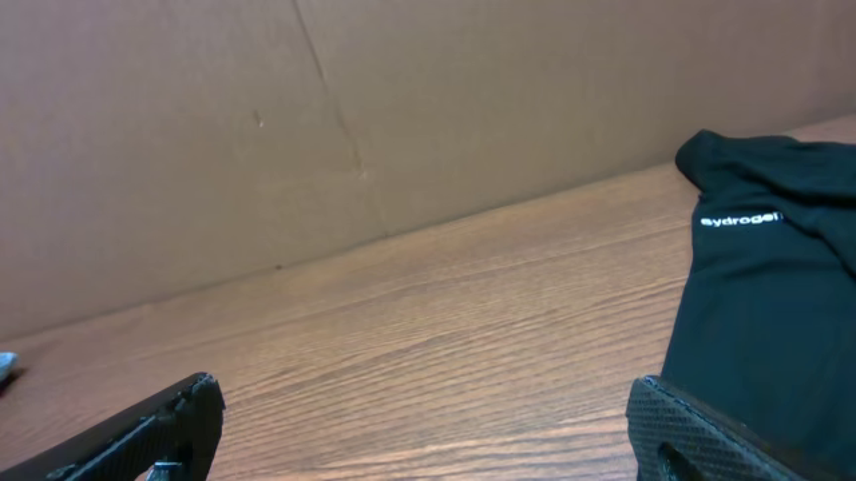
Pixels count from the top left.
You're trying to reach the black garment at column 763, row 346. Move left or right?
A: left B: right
B
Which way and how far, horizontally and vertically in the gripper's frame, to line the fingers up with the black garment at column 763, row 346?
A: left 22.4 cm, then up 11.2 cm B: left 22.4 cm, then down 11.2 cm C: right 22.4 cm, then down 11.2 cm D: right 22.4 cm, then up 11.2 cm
C
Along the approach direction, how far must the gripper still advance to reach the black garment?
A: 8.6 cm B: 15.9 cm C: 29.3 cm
B
